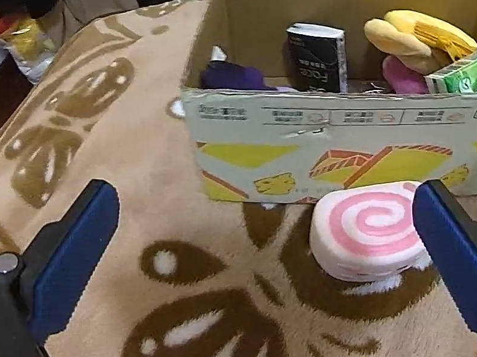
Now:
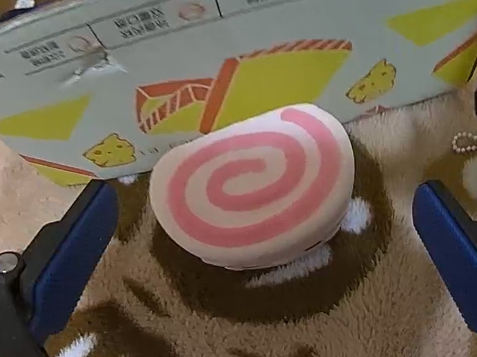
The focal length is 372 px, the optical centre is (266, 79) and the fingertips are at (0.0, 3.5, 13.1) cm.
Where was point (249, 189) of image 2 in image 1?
[380, 224]
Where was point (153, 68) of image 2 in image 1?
[345, 141]
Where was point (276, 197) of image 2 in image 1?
[395, 232]
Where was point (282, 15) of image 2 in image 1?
[427, 130]
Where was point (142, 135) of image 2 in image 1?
[306, 179]
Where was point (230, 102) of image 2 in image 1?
[373, 172]
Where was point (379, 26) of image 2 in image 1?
[470, 145]
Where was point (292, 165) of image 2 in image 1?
[406, 216]
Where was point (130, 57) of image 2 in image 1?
[337, 132]
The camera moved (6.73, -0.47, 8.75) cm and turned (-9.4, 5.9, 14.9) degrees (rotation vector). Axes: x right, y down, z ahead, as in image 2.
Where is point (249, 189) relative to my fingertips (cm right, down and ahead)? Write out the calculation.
Same point in image 1: (380, 224)
Lens distortion: too large to triangulate
Depth ≈ 12.7 cm
Right of the camera = (x - centre x) × depth / focal length = (249 - 266) × 12.7 / 372 = -0.6 cm
Down from the camera = (y - centre y) × depth / focal length = (189 - 79) × 12.7 / 372 = 3.8 cm
Offset = (right, down, depth) - fingertips = (-0.6, 3.8, 12.7) - (0.0, 3.5, 13.1) = (-0.6, 0.3, -0.4) cm
Would the fingertips close on that exact spot? yes
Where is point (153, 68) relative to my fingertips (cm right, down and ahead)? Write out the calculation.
Same point in image 1: (345, 141)
Lens distortion: small
Without the rotation = (345, 141) rotated by (9.4, -5.9, -14.9) degrees = (311, 63)
Parallax in x = 311 - 153 = 158 px
Pixels from centre = 311 - 266 = 45 px
Depth = (focal length × move right - pixels from centre × move ahead) / parallax = (372 × 6.73 - 45 × 8.75) / 158 = (2503.56 - 393.75) / 158 = 2109.81 / 158 = 13.4 cm
Right of the camera = (x - centre x) × depth / focal length = (153 - 266) × 13.4 / 372 = -4.1 cm
Down from the camera = (y - centre y) × depth / focal length = (68 - 79) × 13.4 / 372 = -0.4 cm
Offset = (right, down, depth) - fingertips = (-4.1, -0.4, 13.4) - (0.0, 3.5, 13.1) = (-4.1, -3.9, 0.3) cm
Would the fingertips close on that exact spot? no
